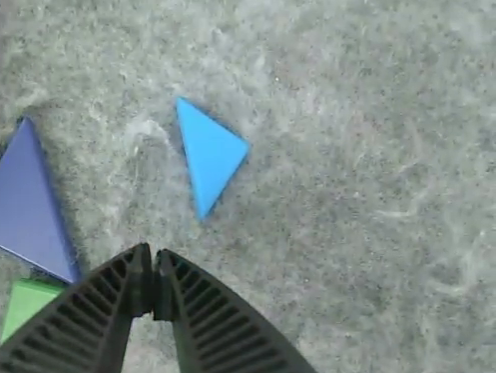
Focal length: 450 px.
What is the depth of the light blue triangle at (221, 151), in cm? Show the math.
Actual size ~ 2.5 cm
Endpoints: (186, 158), (247, 146)
Apparent size = sqrt((247 - 186)**2 + (158 - 146)**2) = 62 px
Distance from the camera = focal length * actual size / apparent size = 450 * 2.5 / 62 = 18.1 cm
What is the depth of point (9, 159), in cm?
17.0
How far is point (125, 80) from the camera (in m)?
0.182
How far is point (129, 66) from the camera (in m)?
0.183
